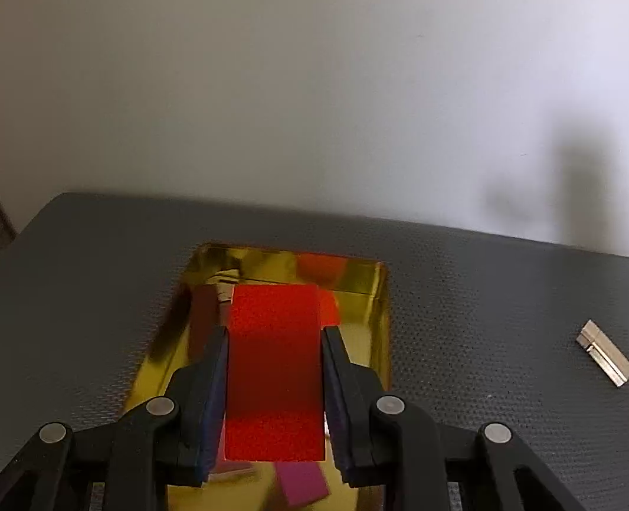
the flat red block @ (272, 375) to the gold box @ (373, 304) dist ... 265 mm
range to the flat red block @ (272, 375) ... 102 mm
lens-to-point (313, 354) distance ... 106 mm
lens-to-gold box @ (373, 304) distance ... 358 mm
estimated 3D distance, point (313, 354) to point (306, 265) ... 248 mm
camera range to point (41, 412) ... 241 mm
